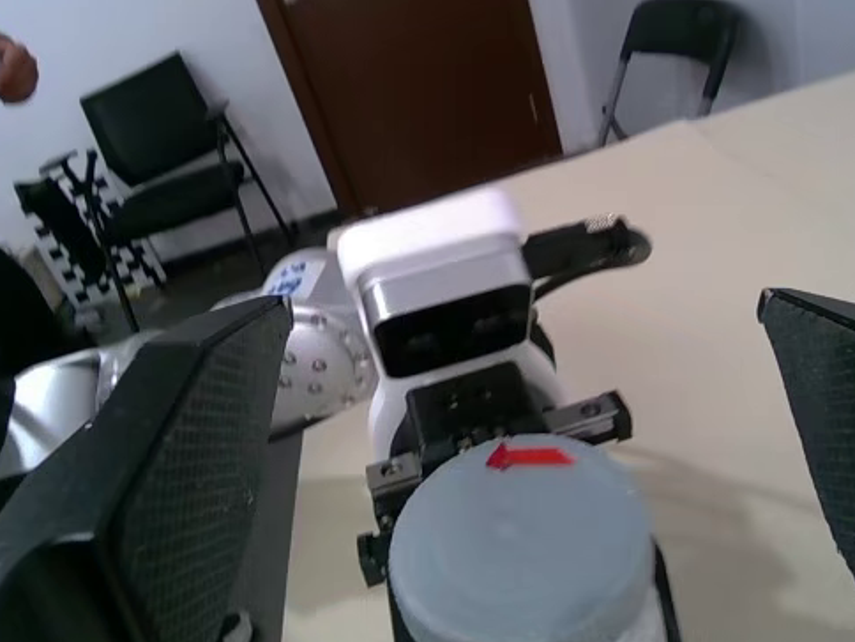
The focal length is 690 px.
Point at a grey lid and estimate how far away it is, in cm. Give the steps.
Location: (523, 563)
Opposite edges: (400, 607), (645, 511)
Size in the image = √((645 − 400)² + (607 − 511)²) = 263 px
Physical size ≈ 4.5 cm
Depth = focal length × physical size ÷ size in the image = 690 × 4.5 ÷ 263 = 11.8 cm
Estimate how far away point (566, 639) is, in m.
0.105
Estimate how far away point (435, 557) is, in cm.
12.0
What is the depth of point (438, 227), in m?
0.174
